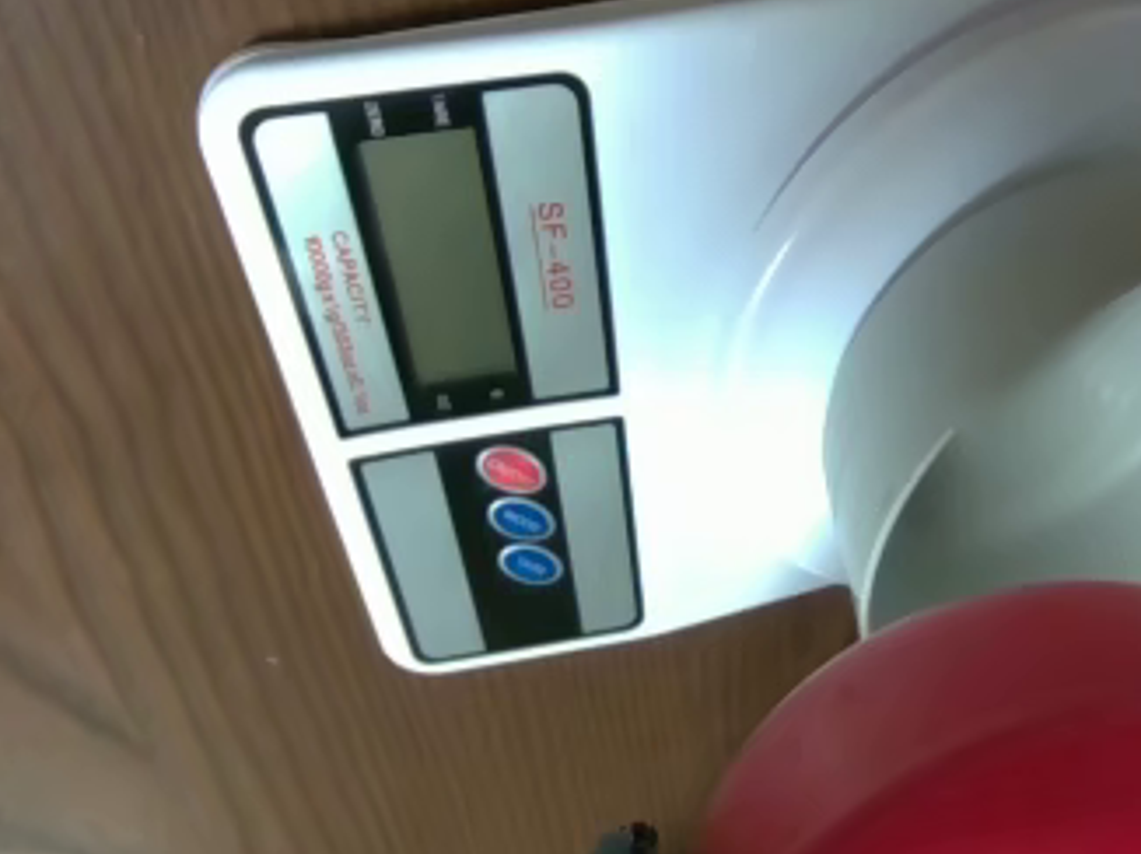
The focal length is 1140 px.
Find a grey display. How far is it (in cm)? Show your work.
Pixel: (425, 166)
Opposite edges: (390, 267), (496, 245)
Size in the image = sqrt((496 - 390)**2 + (267 - 245)**2) = 108 px
Real size ~ 1.9 cm
Depth = focal length * real size / size in the image = 1140 * 1.9 / 108 = 20.1 cm
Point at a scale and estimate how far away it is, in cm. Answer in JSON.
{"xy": [806, 281], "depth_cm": 20.6}
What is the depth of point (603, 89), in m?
0.185
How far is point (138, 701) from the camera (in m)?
0.272
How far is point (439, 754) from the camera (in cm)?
32.4
